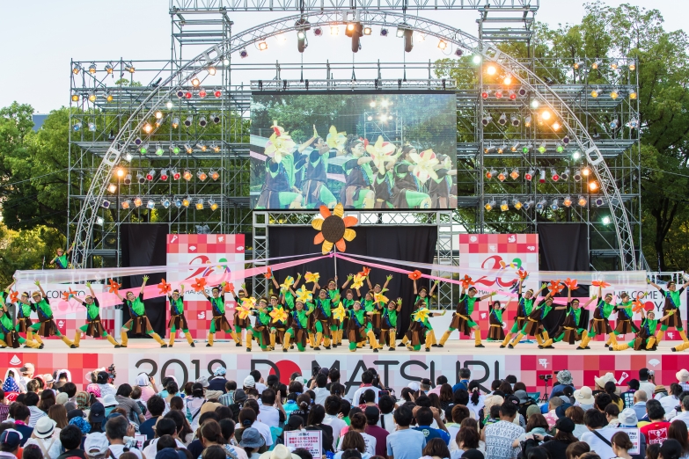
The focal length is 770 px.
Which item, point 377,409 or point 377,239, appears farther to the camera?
point 377,239

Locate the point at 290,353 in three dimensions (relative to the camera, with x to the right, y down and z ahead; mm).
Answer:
(-995, 2307, 14289)

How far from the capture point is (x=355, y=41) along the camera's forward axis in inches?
746

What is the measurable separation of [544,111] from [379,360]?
8.79 meters

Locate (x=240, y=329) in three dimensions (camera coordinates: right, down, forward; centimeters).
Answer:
(-220, 211, 1633)

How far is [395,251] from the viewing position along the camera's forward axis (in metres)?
20.7

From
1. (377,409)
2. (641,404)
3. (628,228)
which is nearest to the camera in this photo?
(377,409)

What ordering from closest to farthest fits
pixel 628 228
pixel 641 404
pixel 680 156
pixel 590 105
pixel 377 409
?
1. pixel 377 409
2. pixel 641 404
3. pixel 628 228
4. pixel 590 105
5. pixel 680 156

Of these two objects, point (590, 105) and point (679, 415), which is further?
point (590, 105)

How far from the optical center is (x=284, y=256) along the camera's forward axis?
2064 cm

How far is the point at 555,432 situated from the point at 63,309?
45.6 feet

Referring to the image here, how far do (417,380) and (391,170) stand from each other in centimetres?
772

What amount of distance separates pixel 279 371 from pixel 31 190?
1868 centimetres

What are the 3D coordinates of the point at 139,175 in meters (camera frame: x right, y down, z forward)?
(-5.65, -1.49, 21.27)

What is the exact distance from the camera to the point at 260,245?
2078 centimetres

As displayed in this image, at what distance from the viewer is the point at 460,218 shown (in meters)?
27.8

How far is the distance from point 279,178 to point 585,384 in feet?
31.4

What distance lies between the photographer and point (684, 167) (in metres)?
26.4

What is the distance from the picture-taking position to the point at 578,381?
1391 centimetres

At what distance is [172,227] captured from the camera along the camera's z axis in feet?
83.6

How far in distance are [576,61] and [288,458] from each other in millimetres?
18828

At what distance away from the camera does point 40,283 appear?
661 inches
